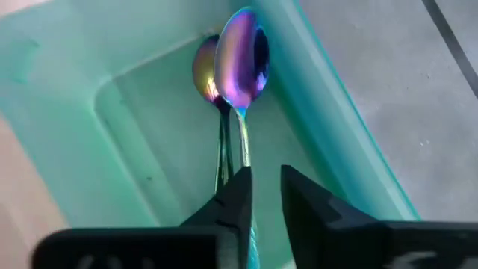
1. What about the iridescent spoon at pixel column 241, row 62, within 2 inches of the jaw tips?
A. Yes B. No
B
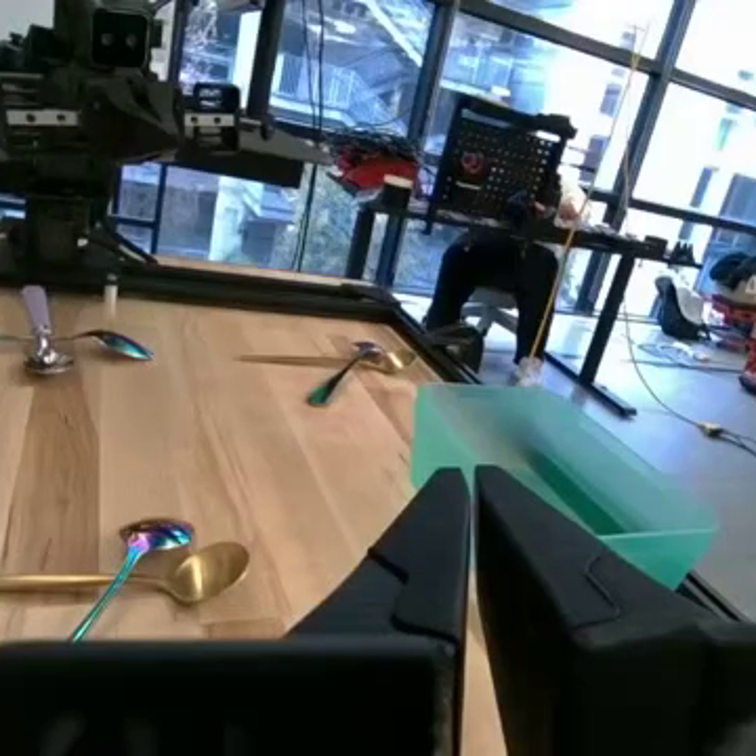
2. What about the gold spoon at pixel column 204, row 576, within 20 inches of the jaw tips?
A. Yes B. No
A
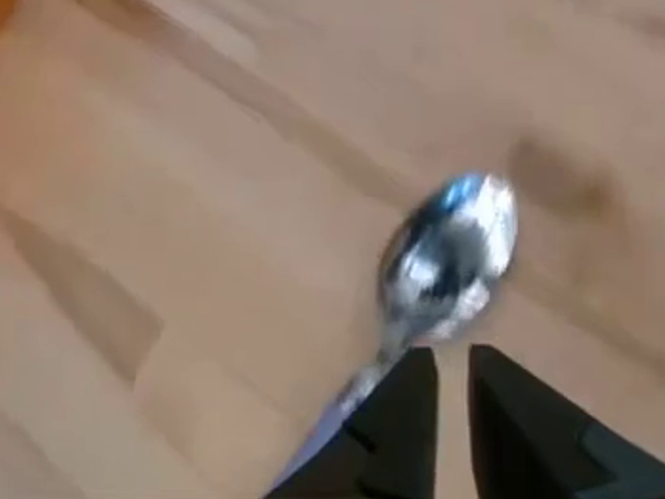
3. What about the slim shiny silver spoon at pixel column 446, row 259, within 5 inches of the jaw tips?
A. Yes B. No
A
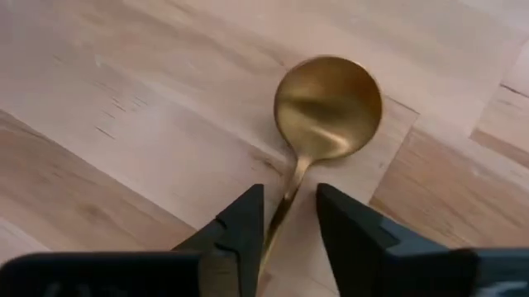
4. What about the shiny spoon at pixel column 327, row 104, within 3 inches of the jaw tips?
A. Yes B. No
A
